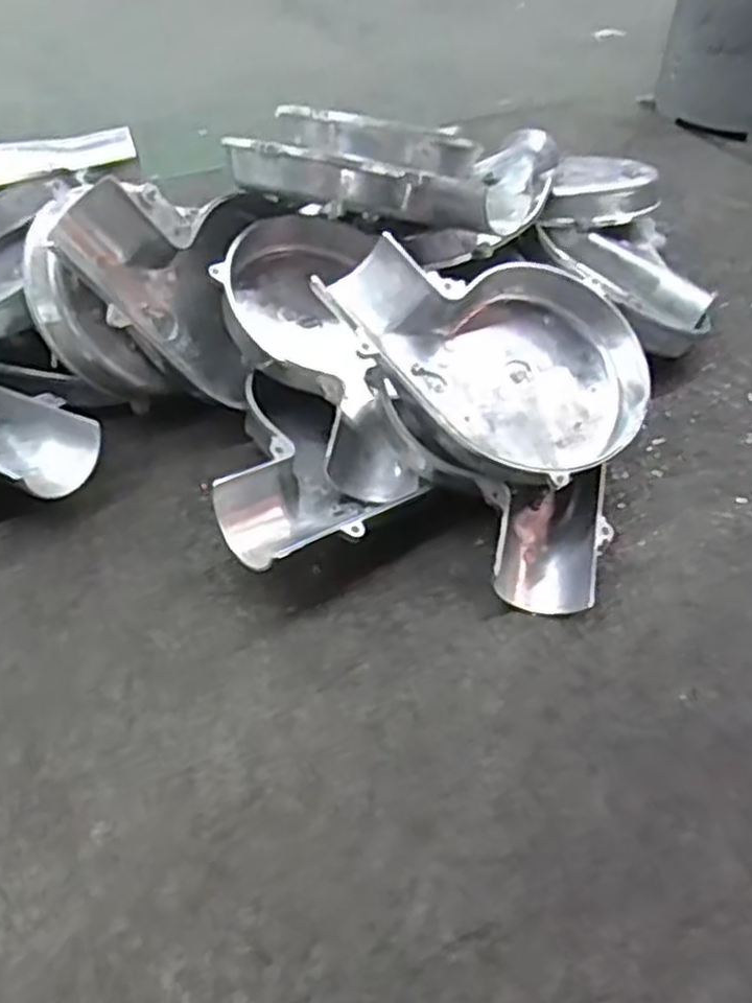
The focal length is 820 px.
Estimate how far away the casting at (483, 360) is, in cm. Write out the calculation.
Edges: (384, 234), (565, 484)
Real span ≈ 19.1 cm
Span in pixels = sqrt((565 - 384)^2 + (484 - 234)^2) = 309 px
Distance from the camera = focal length * real span / span in pixels = 820 * 19.1 / 309 = 50.7 cm
